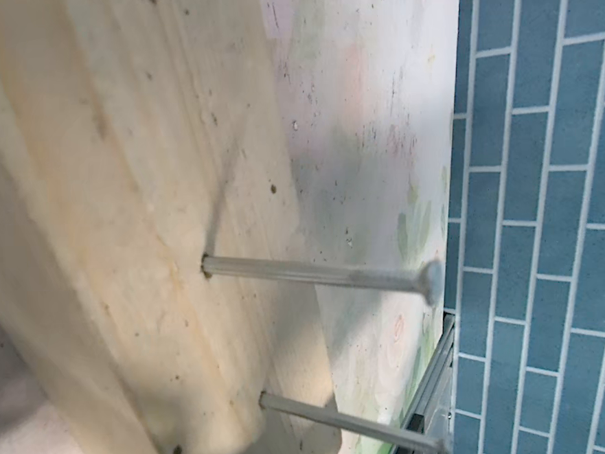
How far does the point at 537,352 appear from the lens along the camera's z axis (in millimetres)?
680

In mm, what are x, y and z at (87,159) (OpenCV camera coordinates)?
(-35, -10, 70)

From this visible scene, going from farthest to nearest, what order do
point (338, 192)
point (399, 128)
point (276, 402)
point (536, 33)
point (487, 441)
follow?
point (487, 441), point (536, 33), point (399, 128), point (338, 192), point (276, 402)

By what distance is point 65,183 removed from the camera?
0.218 ft

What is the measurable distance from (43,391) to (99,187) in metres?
0.06

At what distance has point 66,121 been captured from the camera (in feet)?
0.22

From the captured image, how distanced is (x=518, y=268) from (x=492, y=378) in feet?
0.53

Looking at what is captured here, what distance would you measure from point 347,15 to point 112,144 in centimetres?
22.3

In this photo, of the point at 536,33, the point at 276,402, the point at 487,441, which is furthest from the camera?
the point at 487,441

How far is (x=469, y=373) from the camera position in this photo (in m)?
0.73

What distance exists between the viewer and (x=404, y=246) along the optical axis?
17.19 inches

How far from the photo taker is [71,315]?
7.3cm

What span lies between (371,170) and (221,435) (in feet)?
0.81

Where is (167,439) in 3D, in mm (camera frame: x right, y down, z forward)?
(-28, 42, 91)

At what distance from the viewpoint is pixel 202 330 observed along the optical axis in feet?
0.33

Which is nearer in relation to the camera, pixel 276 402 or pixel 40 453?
pixel 40 453

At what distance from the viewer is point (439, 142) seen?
519 mm

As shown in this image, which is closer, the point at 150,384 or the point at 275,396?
the point at 150,384

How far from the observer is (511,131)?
2.056ft

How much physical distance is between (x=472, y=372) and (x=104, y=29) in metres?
0.75

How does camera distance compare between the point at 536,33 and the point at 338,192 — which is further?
the point at 536,33

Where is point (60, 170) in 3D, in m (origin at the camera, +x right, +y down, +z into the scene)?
(-0.037, -0.008, 0.066)

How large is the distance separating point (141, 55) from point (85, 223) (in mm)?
30
